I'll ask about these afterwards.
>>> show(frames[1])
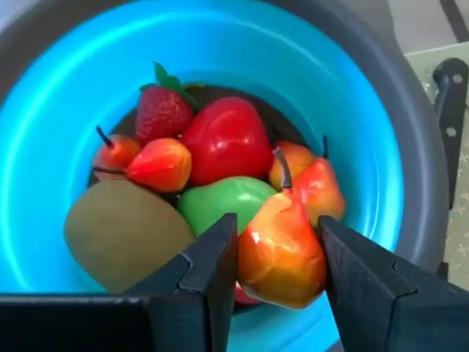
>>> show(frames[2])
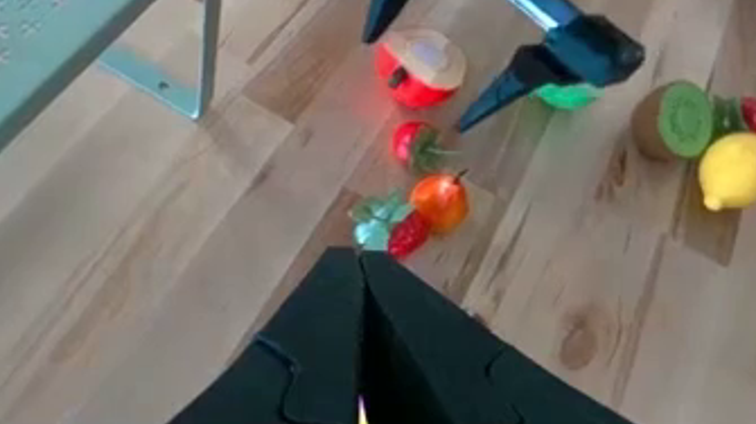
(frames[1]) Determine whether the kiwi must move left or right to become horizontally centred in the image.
right
